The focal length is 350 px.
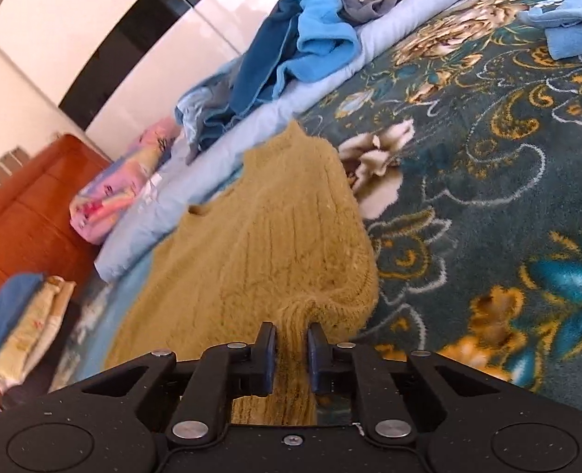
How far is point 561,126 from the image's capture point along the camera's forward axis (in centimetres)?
17.1

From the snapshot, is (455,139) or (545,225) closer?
(545,225)

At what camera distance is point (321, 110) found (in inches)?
21.59

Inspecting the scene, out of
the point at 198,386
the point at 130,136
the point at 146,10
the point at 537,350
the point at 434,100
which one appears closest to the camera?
the point at 198,386

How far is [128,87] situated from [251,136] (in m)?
1.676

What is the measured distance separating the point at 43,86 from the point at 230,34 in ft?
4.354

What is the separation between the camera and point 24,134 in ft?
5.007

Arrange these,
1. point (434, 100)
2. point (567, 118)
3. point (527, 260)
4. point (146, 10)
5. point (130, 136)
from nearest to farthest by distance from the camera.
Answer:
1. point (527, 260)
2. point (567, 118)
3. point (434, 100)
4. point (146, 10)
5. point (130, 136)

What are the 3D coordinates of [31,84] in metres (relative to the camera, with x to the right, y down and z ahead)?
(-1.772, -1.054, 1.702)

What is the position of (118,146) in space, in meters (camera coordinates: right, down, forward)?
(-1.136, -0.597, 2.026)

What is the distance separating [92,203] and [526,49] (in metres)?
1.526

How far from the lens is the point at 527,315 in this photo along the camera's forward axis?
0.431 feet

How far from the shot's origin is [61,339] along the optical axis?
0.870m

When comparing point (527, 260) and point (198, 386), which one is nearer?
point (198, 386)

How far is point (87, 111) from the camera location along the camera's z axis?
1.878 meters

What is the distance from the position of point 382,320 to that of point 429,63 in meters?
0.349

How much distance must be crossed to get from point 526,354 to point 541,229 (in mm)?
69

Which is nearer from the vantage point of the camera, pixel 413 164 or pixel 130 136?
pixel 413 164

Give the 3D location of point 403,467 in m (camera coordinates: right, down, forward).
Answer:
(0.018, 0.037, 0.045)

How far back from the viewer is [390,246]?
225 millimetres

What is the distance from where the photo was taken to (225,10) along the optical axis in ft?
5.253

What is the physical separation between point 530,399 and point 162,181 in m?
1.061

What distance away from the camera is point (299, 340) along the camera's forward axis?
124 millimetres
